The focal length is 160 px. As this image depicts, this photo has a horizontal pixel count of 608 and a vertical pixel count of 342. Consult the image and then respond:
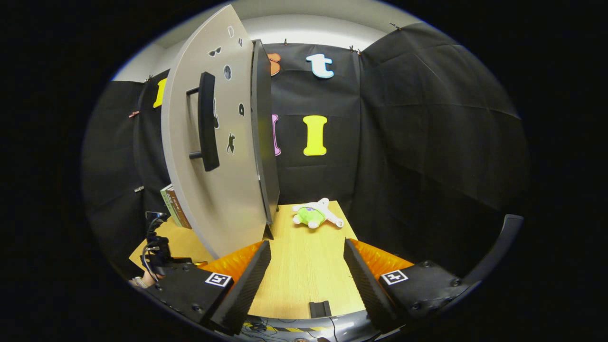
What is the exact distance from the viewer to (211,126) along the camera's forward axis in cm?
14.9

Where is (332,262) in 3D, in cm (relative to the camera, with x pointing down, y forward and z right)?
(38.6, 49.6, 10.9)

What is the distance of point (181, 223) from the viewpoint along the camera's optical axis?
24.63 inches

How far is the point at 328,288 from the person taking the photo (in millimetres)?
374

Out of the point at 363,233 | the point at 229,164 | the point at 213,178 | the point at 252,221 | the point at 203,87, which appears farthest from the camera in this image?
the point at 363,233

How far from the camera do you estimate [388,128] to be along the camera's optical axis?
0.754m

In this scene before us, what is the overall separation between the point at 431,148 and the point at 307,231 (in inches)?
28.83

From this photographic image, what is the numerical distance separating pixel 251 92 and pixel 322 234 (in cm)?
72.2

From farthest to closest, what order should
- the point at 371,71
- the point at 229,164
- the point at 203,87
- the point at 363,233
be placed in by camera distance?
the point at 363,233 → the point at 371,71 → the point at 229,164 → the point at 203,87

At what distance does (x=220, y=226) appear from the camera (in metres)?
0.208

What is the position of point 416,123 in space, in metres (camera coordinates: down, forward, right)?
(-0.281, 0.547, 0.535)

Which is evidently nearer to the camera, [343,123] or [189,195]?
[189,195]

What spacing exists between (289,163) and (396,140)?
694 mm

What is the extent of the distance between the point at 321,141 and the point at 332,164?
204mm

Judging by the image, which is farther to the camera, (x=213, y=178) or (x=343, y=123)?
(x=343, y=123)

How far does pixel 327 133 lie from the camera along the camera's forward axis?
0.995 metres

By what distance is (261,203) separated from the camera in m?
0.530

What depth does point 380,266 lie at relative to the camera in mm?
85

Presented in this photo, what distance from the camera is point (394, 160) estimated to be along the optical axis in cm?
75.4

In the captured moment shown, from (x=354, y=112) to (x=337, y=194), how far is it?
0.713m

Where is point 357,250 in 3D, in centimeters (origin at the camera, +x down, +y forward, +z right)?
(7.7, 11.6, 4.8)

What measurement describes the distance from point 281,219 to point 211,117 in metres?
0.737

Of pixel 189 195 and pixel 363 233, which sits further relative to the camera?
pixel 363 233
